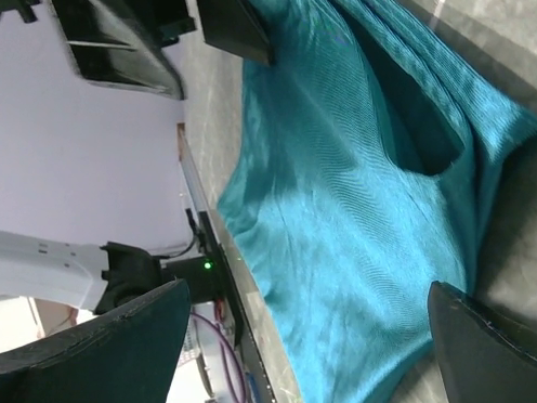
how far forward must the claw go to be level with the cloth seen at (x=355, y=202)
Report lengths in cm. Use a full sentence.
The fingertips would come level with the cloth after a forward move of 5.4 cm.

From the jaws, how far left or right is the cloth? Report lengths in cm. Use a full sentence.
Relative to the jaws, the side-to-side position of the cloth is 2.0 cm right.

